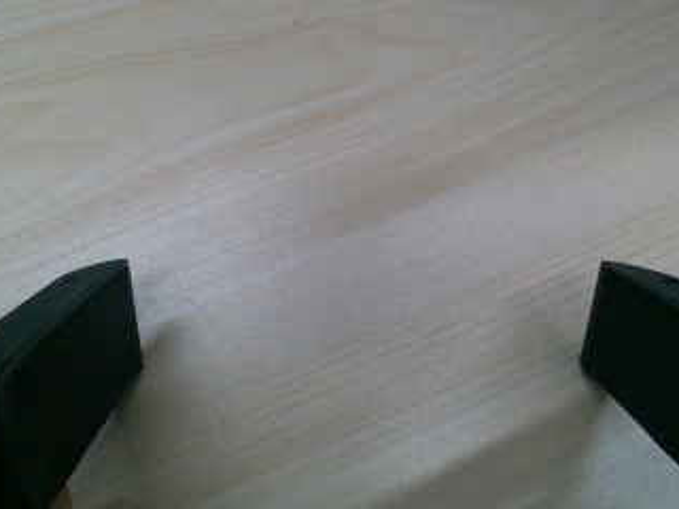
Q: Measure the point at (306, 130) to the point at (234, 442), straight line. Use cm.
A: About 8.2 centimetres.
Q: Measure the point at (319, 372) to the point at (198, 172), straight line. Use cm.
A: About 6.1 centimetres.
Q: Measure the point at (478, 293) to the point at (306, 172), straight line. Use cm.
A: About 5.3 centimetres.
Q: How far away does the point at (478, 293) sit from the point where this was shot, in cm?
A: About 10.9 centimetres.
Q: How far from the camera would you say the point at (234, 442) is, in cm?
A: About 9.4 centimetres.
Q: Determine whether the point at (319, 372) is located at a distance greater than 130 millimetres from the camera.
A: Nope.
